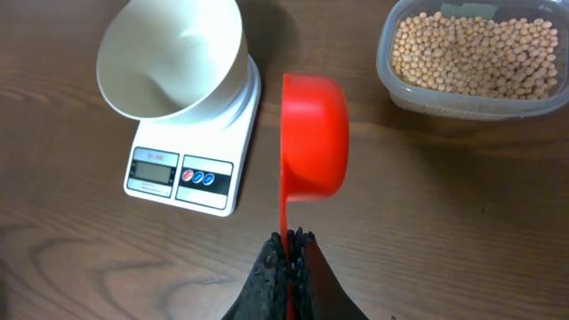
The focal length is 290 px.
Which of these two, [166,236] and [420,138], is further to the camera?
[166,236]

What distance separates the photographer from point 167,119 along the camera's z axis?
273mm

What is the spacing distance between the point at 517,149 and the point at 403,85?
5.70 inches

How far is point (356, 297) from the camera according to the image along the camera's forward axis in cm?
28.7

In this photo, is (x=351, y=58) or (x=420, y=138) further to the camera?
(x=351, y=58)

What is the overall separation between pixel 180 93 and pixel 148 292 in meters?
0.240

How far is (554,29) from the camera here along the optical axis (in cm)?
25.6

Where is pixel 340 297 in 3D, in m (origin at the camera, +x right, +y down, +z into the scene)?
(0.013, 0.030, 0.062)

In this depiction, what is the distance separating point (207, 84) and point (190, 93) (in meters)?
0.024

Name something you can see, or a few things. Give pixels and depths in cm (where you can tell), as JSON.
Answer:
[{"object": "clear plastic tub", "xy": [470, 53]}, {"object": "red scoop", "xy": [313, 138], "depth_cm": 10.8}]

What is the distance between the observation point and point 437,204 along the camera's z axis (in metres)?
0.291

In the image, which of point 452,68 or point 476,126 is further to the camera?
point 476,126

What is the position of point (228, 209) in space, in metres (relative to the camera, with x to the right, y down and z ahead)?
(-0.061, 0.057, 0.326)

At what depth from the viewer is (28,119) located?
0.456m

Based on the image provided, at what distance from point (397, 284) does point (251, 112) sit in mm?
241

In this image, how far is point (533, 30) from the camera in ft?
0.860

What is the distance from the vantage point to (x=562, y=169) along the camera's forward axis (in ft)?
0.903

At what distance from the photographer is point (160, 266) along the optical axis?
1.124ft
